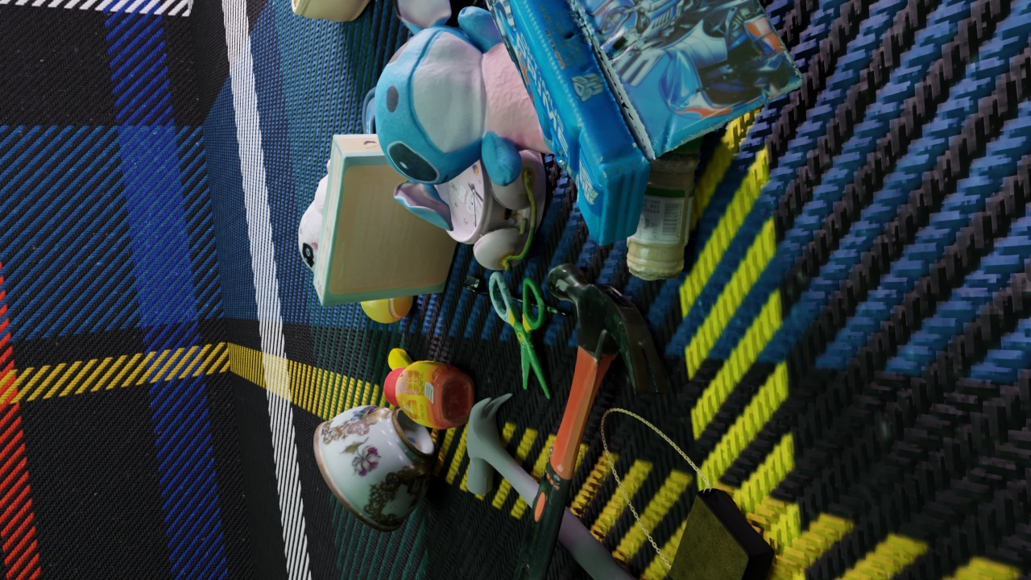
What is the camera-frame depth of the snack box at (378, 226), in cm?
75.8
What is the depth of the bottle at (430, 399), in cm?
83.5
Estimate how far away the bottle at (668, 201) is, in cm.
47.2
